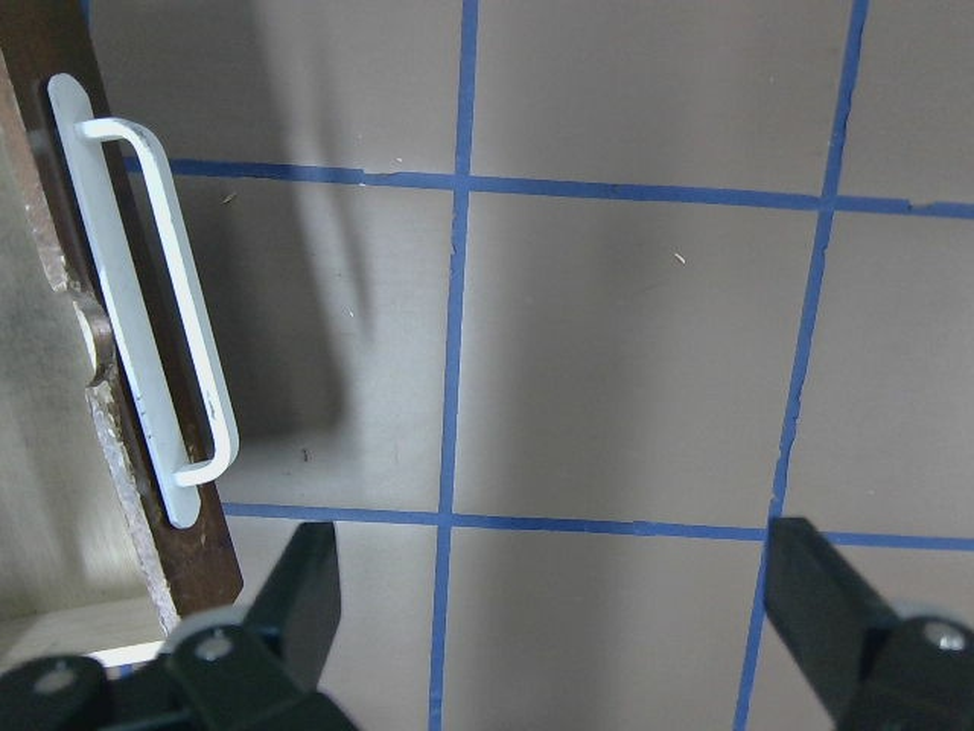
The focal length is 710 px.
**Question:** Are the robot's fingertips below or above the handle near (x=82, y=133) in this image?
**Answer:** below

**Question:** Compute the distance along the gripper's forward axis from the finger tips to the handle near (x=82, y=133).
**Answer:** 0.160 m

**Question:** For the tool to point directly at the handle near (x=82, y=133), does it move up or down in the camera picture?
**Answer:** up

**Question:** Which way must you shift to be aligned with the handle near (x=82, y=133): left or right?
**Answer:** left

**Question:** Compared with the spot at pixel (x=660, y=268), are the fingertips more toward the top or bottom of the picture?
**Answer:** bottom

